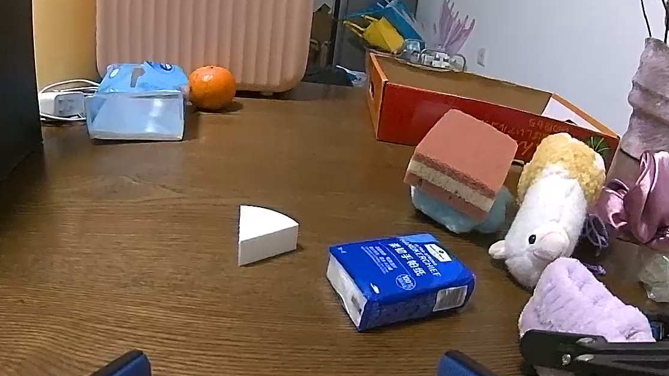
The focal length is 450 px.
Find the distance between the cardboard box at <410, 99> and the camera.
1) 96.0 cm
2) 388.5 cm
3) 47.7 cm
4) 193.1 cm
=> 3
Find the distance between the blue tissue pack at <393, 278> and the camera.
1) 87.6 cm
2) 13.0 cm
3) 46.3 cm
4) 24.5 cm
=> 4
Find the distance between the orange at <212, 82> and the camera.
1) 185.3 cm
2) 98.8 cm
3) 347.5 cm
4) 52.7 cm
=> 4
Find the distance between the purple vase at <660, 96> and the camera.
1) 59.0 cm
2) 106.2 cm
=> 1
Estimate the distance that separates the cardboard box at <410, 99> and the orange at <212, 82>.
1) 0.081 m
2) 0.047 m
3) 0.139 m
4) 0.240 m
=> 4
